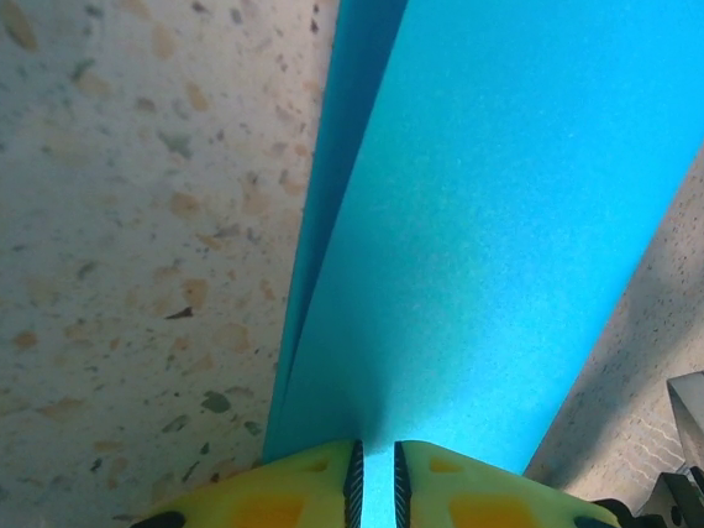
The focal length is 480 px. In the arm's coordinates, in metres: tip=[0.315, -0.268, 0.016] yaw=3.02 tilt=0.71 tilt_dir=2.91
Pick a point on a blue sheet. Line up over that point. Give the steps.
Blue sheet: at (537, 125)
Where the gripper would land: (360, 446)
Gap right in the image ≈ 0.045 m
Gap up in the image ≈ 0.056 m
Image right, in the arm's axes = (cos(yaw), sin(yaw)) = (cos(3.02), sin(3.02)) = (-0.993, 0.121)
Image up, in the arm's axes = (-sin(yaw), cos(yaw)) = (-0.121, -0.993)
Move = gap right × image right + gap up × image up = 0.045 × (-0.993, 0.121) + 0.056 × (-0.121, -0.993) = (-0.051, -0.050) m
New position = tip + move = (0.315, -0.268) + (-0.051, -0.050) = (0.264, -0.318) m
Distance to move = √((-0.051)² + (-0.050)²) = 0.071 m
Lined up before moving (within 0.02 m)? 0.071 ≥ 0.02, so no
